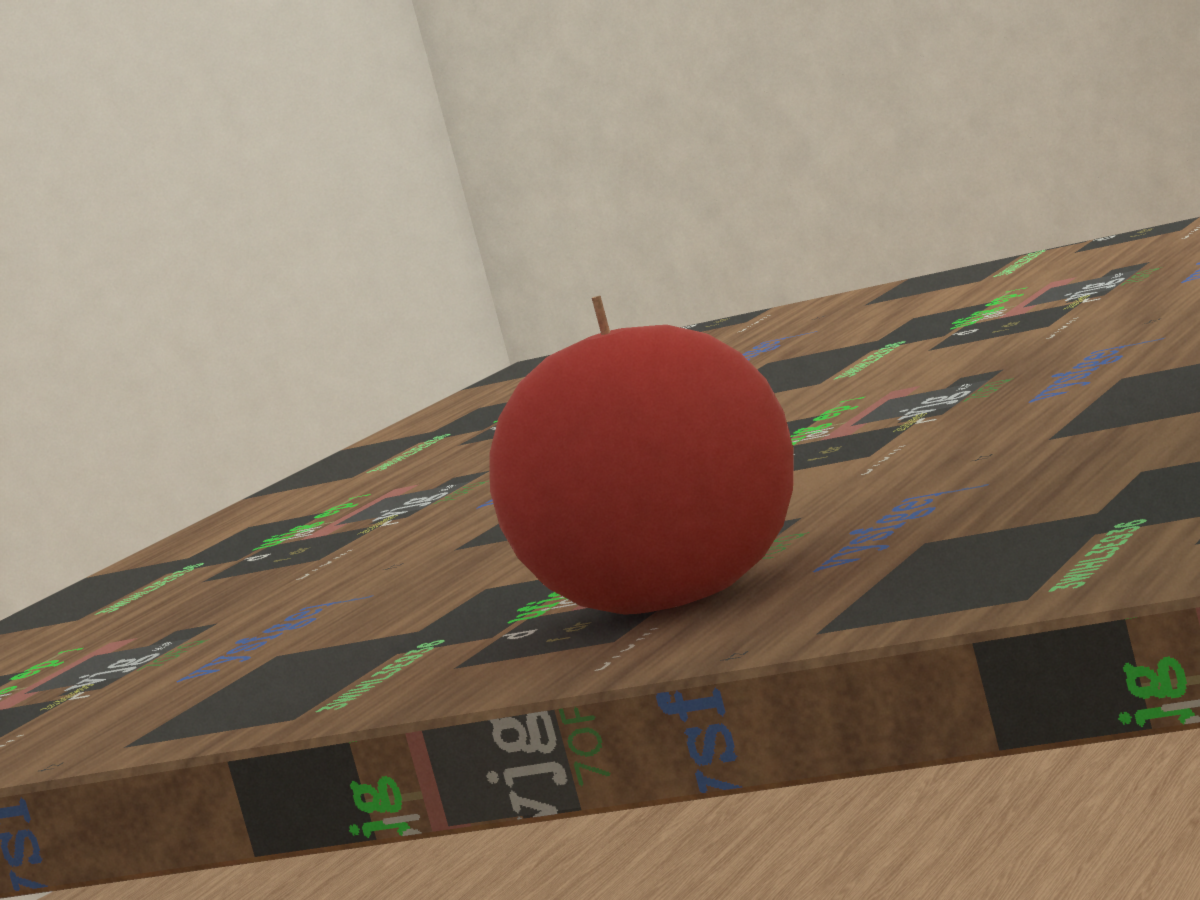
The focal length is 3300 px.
Q1. the depth at the spot at <1129, 889>? Give it in mm.
A1. I'd estimate 2994 mm.

Q2. What's the camera's distance to the spot at <555, 450>? Give it in mm.
A2. It's about 846 mm away.

Q3. How far is it from the spot at <746, 508> over to the spot at <745, 496>? Give it in mm.
A3. Somewhere around 3 mm.

Q4. What's the straight distance from the spot at <7, 217> over to the spot at <1129, 889>? Give it in mm.
A4. I'd say 1836 mm.

